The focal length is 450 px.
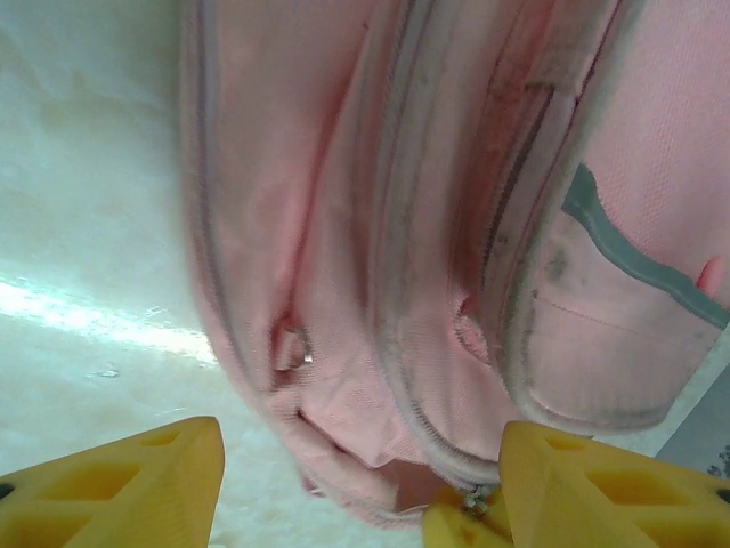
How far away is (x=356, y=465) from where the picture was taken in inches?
5.88

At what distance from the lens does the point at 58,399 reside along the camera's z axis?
165 millimetres

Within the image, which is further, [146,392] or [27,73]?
[146,392]

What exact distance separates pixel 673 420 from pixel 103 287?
2.138 feet

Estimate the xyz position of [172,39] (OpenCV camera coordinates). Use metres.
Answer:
(-0.056, -0.072, 0.134)

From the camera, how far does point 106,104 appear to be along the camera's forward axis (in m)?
0.13

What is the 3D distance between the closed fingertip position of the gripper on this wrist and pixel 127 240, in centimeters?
11.0

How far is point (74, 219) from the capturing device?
0.466 ft

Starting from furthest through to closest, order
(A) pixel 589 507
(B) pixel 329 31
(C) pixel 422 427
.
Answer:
(B) pixel 329 31 → (C) pixel 422 427 → (A) pixel 589 507

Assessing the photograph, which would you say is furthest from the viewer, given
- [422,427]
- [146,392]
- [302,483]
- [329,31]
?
[302,483]

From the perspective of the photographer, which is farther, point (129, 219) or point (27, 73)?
point (129, 219)

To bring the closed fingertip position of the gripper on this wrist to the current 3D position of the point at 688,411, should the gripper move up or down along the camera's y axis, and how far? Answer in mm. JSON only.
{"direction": "down", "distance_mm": 137}

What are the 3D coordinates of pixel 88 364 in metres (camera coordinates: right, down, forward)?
(-0.100, 0.032, 0.164)

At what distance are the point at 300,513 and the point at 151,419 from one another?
0.405 ft

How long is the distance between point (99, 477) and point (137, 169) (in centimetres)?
10.3

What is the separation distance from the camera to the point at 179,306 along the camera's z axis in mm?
172

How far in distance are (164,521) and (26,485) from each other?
2.0 centimetres

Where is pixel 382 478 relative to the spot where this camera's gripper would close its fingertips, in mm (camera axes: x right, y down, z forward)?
(8, 36, 62)

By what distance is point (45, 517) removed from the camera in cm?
5.9

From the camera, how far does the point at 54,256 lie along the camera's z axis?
0.14m

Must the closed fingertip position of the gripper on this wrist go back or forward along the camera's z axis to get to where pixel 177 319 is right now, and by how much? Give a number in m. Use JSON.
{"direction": "forward", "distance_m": 0.080}

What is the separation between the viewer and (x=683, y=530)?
59 millimetres

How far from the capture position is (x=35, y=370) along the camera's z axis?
156 mm

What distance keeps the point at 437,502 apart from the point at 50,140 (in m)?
0.17

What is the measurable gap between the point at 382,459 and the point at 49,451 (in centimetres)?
13.0

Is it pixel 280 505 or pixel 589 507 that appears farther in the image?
pixel 280 505

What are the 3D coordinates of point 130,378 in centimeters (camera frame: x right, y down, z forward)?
(-8.9, 4.0, 17.5)
